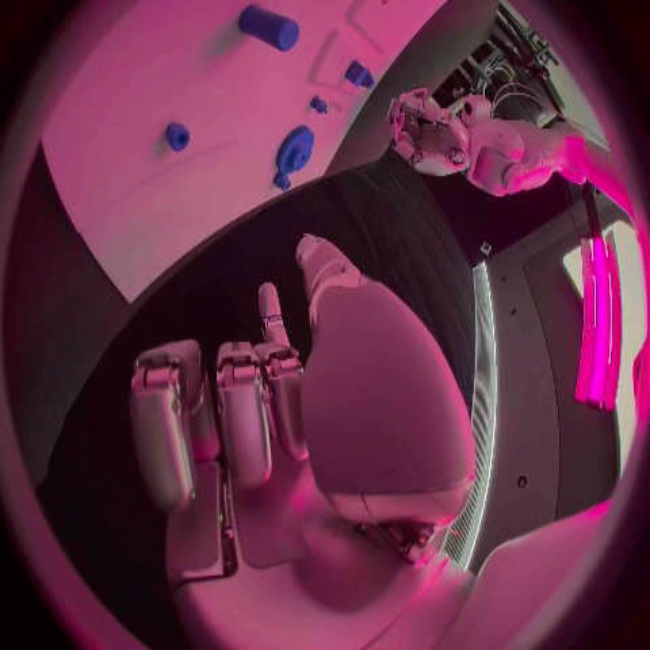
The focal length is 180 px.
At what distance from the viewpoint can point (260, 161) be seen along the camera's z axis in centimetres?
17.7

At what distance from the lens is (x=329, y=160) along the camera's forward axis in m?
0.32

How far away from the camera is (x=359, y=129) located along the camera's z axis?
0.29 meters

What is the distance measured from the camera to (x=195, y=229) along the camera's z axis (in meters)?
0.17

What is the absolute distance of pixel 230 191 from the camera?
0.17 m

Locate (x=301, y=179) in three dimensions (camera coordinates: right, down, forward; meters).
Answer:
(-0.036, -0.208, 0.289)

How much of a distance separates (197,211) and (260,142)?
0.09m

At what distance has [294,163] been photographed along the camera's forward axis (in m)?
0.20

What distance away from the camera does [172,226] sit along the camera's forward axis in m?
0.13

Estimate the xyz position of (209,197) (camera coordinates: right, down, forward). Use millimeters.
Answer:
(-117, -106, 152)

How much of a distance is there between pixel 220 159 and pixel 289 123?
0.291ft

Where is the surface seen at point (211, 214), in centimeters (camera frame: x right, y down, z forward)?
(-12.7, -10.2, 17.6)

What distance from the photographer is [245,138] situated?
5.23 inches

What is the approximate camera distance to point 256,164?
0.17 metres

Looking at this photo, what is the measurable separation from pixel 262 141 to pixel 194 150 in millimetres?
81

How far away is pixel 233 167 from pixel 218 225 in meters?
0.07

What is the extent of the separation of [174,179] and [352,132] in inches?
13.05
